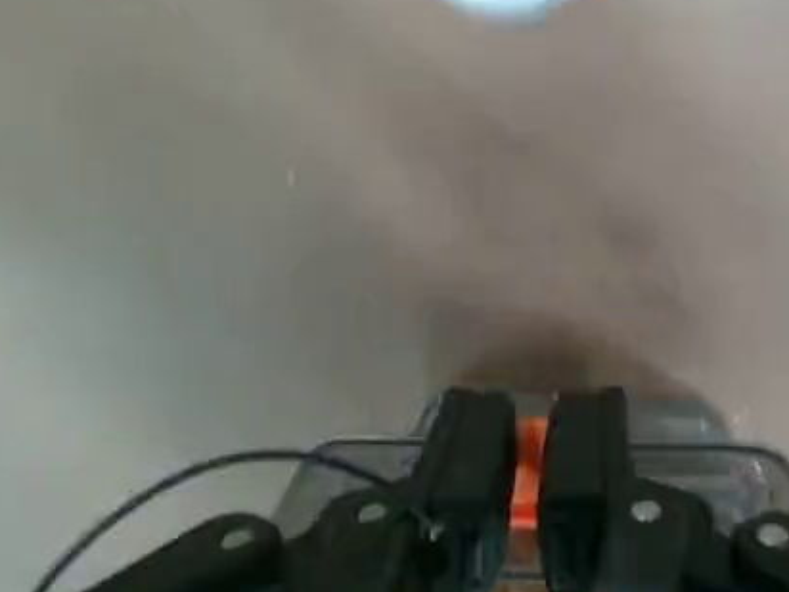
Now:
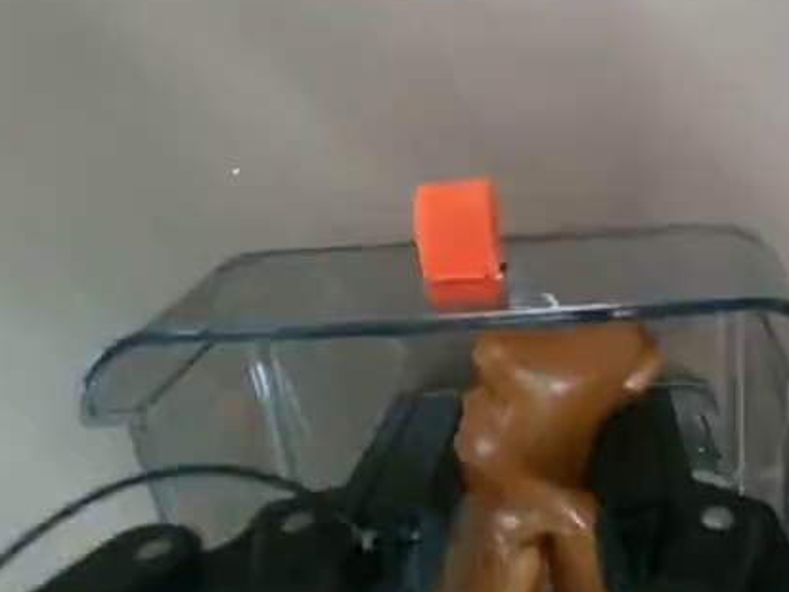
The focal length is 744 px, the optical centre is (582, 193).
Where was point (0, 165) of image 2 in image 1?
[56, 158]
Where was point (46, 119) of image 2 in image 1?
[106, 119]
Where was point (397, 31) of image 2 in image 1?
[461, 69]
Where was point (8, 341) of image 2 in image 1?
[47, 323]
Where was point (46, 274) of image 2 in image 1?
[91, 264]
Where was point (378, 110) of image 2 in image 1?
[434, 141]
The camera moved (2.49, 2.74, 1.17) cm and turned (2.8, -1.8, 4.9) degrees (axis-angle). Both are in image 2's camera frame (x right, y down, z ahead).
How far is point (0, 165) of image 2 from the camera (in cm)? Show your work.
Match in image 1: (56, 158)
Lens distortion: small
With the camera's turn undone = (56, 158) rotated by (-2.8, 1.8, -4.9) degrees = (91, 238)
Disparity in x = 91 − 0 = 91 px
Pixels from centre = 91 − 582 = -491 px
Depth = (focal length × move right − pixels from centre × move ahead) / disparity = (744 × 2.49 − (-491) × 1.17) / 91 = (1852.56 − (-574.47)) / 91 = 2427.03 / 91 = 26.7 cm
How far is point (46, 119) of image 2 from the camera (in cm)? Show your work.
Match in image 1: (106, 119)
Lens distortion: small
With the camera's turn undone = (106, 119) rotated by (-2.8, 1.8, -4.9) degrees = (136, 196)
Disparity in x = 136 − 46 = 90 px
Pixels from centre = 136 − 582 = -446 px
Depth = (focal length × move right − pixels from centre × move ahead) / disparity = (744 × 2.49 − (-446) × 1.17) / 90 = (1852.56 − (-521.82)) / 90 = 2374.38 / 90 = 26.4 cm
